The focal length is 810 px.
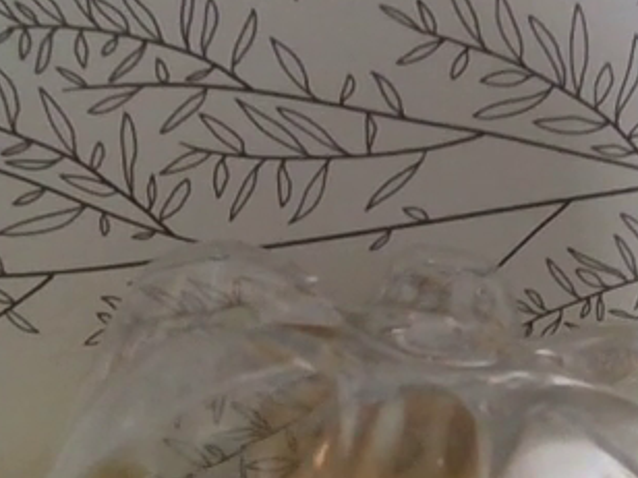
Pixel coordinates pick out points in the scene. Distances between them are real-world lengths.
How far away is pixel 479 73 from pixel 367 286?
0.094ft

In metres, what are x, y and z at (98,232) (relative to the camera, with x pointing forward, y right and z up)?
(0.096, -0.026, 0.001)

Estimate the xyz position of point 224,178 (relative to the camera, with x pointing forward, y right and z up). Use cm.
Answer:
(9.5, -1.1, 0.7)

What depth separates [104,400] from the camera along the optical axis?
9.7cm

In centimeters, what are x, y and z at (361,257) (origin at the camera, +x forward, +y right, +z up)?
(9.8, 0.5, -0.2)

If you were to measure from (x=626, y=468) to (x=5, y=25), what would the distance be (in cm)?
8.3

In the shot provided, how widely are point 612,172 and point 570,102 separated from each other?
0.41 inches

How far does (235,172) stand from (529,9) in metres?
0.039

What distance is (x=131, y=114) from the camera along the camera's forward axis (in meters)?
0.093

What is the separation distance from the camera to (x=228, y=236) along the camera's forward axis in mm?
97

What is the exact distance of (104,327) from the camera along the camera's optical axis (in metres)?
0.099

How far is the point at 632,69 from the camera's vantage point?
9.4cm

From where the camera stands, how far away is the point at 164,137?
0.094m

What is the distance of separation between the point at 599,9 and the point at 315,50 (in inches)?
1.33

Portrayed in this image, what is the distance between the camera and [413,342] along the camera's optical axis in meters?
0.094

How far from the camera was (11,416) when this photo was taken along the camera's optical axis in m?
0.101

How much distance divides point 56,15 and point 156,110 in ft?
0.049

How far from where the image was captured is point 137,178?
95 millimetres
